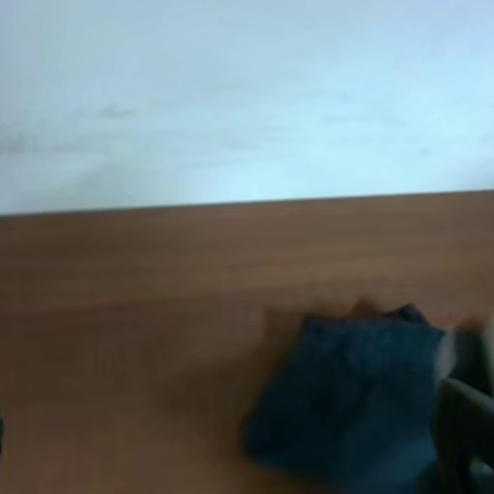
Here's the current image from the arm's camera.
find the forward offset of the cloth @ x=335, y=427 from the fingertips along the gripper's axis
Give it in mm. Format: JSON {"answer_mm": 282}
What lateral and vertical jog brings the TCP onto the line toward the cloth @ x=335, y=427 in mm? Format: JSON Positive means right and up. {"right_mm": 126, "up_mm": -321}
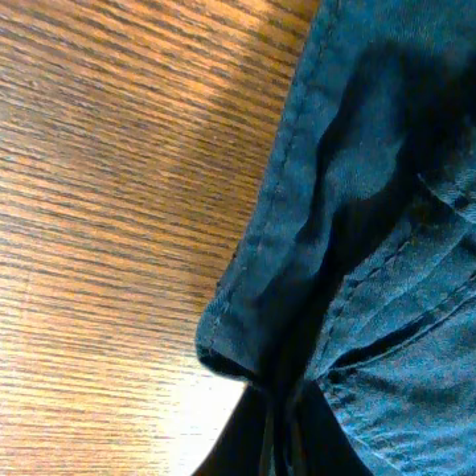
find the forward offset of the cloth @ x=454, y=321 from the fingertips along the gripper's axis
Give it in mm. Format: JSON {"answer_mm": 7}
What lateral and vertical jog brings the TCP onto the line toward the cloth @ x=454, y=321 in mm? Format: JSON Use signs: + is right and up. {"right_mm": 38, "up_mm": 14}
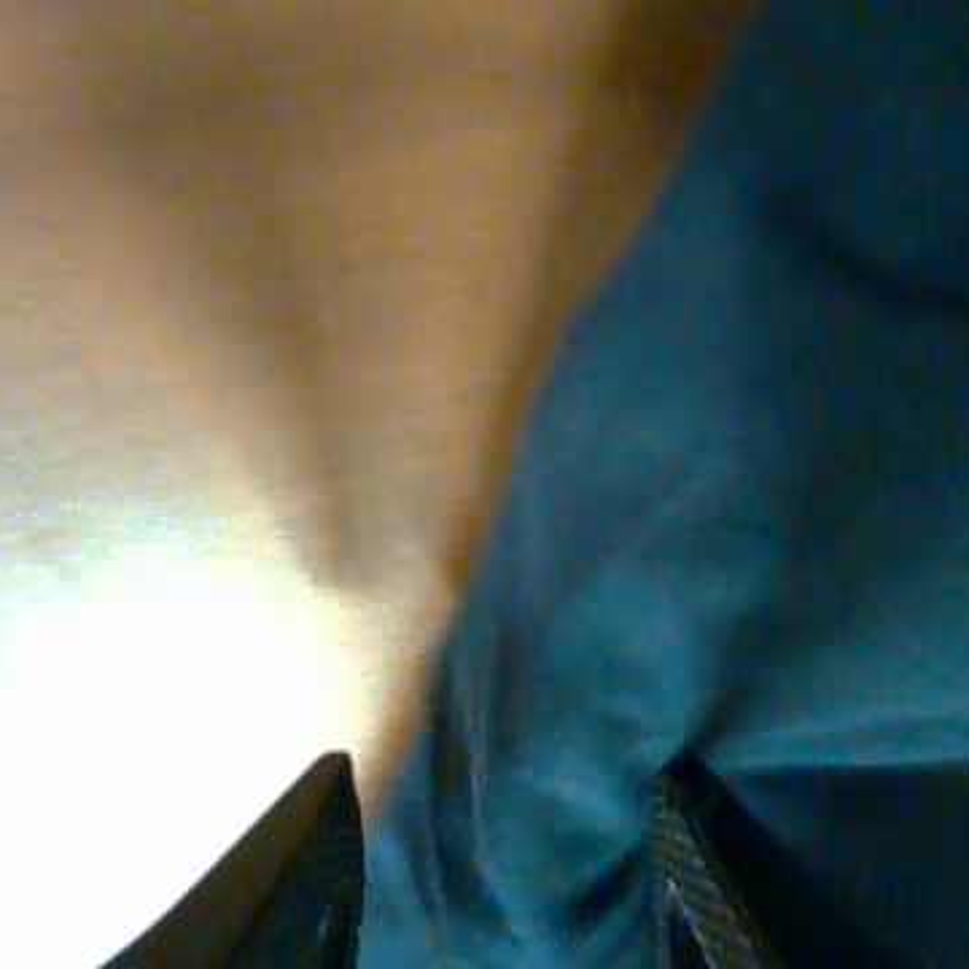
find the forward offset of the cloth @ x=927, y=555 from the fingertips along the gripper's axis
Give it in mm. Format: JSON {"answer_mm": 25}
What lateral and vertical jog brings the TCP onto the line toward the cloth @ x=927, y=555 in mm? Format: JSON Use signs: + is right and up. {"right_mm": 53, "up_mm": 16}
